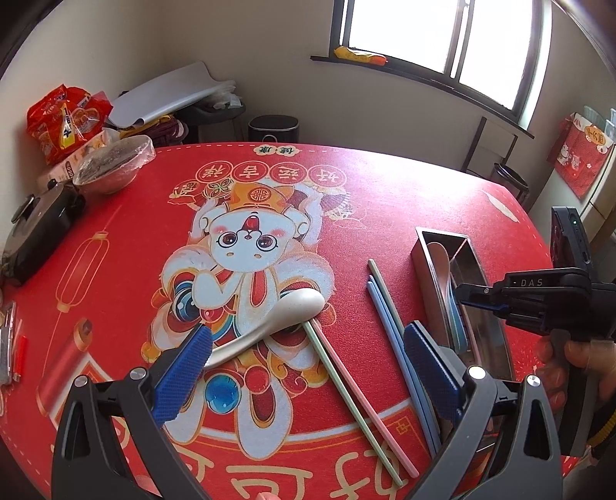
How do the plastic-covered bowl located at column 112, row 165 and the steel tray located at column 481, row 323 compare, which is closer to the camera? Out of the plastic-covered bowl located at column 112, row 165 and the steel tray located at column 481, row 323, closest to the camera is the steel tray.
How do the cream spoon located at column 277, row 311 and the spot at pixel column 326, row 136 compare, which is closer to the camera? Out of the cream spoon located at column 277, row 311 and the spot at pixel column 326, row 136, closest to the camera is the cream spoon located at column 277, row 311.
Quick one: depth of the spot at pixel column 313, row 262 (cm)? The z-distance from the camera to the spot at pixel column 313, row 262 is 29.0 cm.
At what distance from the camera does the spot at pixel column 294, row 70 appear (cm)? Relative to the camera, the spot at pixel column 294, row 70 sits at a depth of 87.7 cm.
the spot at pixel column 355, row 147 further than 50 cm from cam Yes
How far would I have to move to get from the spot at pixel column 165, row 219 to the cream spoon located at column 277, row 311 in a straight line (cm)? Between the spot at pixel column 165, row 219 and the cream spoon located at column 277, row 311, the distance is 24.0 cm.
